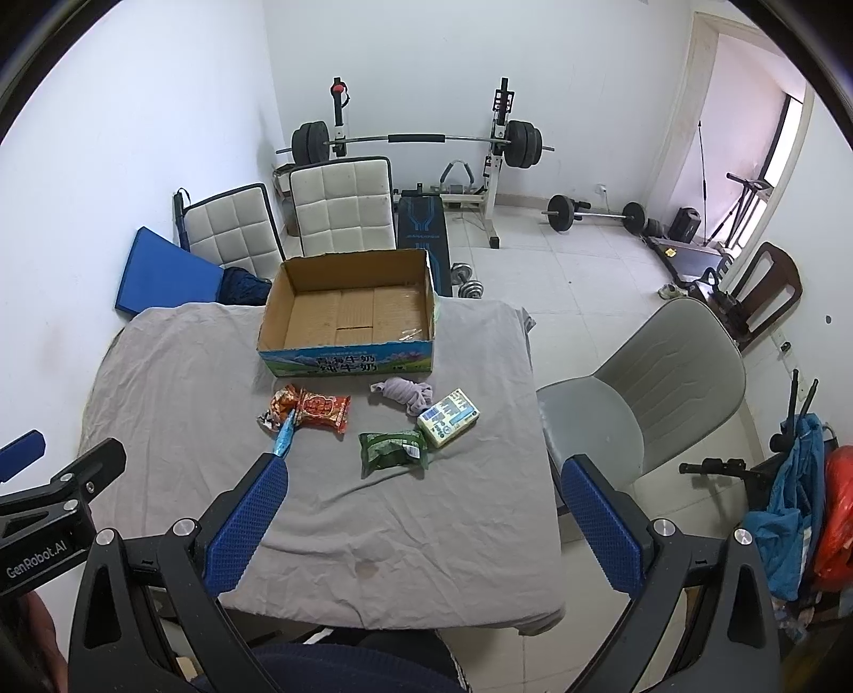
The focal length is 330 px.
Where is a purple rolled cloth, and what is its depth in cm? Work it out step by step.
Pixel: (408, 395)
Edges: (370, 390), (433, 402)
Size in the image = sqrt((433 - 370)^2 + (402 - 390)^2) = 64 px
Real size ≈ 12.3 cm
Depth = focal length * real size / size in the image = 330 * 12.3 / 64 = 63.4 cm
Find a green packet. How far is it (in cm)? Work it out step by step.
Pixel: (392, 451)
Edges: (360, 456), (427, 452)
Size in the image = sqrt((427 - 360)^2 + (456 - 452)^2) = 67 px
Real size ≈ 11.7 cm
Depth = focal length * real size / size in the image = 330 * 11.7 / 67 = 57.6 cm
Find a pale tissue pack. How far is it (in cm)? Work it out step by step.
Pixel: (448, 419)
Edges: (424, 435), (472, 402)
Size in the image = sqrt((472 - 424)^2 + (435 - 402)^2) = 58 px
Real size ≈ 10.7 cm
Depth = focal length * real size / size in the image = 330 * 10.7 / 58 = 60.9 cm
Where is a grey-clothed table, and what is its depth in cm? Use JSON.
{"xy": [453, 533], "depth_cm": 48.8}
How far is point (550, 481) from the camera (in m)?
0.534
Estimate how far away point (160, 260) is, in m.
0.816
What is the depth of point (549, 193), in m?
2.227
